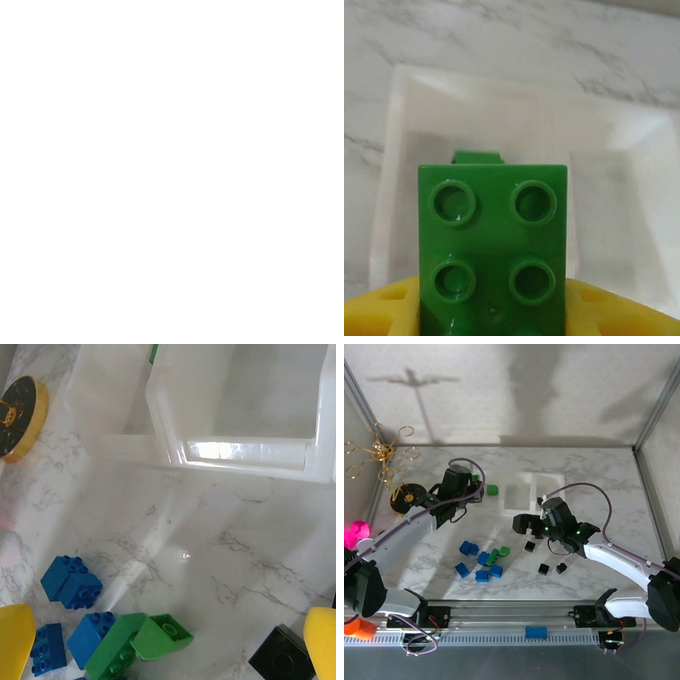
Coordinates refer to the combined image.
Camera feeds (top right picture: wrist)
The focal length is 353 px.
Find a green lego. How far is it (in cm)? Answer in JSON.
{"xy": [492, 270], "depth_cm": 7.4}
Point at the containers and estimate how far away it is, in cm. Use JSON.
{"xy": [396, 154], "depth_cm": 23.1}
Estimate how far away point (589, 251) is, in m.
0.324
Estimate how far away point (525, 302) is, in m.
0.071
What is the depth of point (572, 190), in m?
0.341
